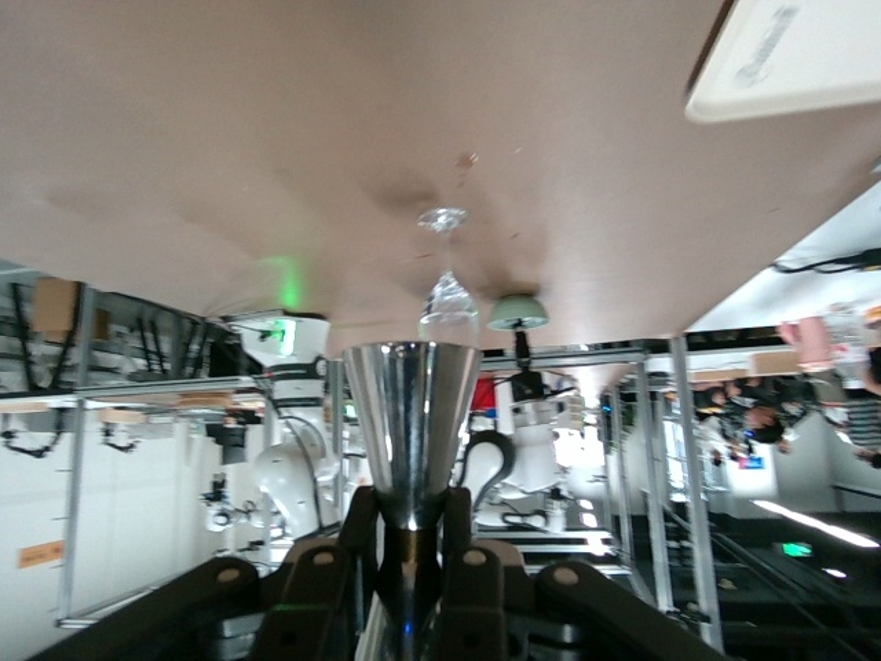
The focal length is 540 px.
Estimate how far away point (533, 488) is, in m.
0.947
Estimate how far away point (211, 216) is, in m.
0.671
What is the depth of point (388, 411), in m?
0.142
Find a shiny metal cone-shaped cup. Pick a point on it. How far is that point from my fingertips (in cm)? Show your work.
Where the fingertips would meet: at (411, 538), depth: about 16.4 cm
Shiny metal cone-shaped cup: at (410, 386), depth: about 14.1 cm
Forward = object depth - fingertip depth = 14.1 - 16.4 = -2.3 cm
Right of the fingertips: about 0.1 cm
Down from the fingertips: about -4.9 cm
Distance = sqrt(forward^2 + right^2 + down^2) = sqrt((-2.3)^2 + 0.1^2 + (-4.9)^2) = 5.4 cm
